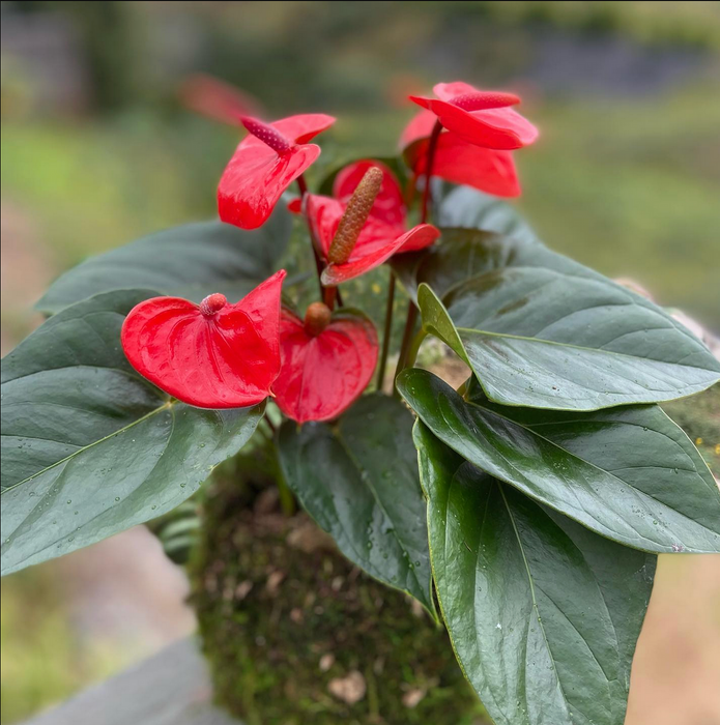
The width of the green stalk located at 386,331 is 0.2 inches.
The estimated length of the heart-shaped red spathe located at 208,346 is 2.7 inches.
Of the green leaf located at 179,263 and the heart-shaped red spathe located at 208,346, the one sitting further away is the green leaf.
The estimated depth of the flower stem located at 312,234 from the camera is 19.4 inches.
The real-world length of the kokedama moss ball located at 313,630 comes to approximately 7.7 inches.
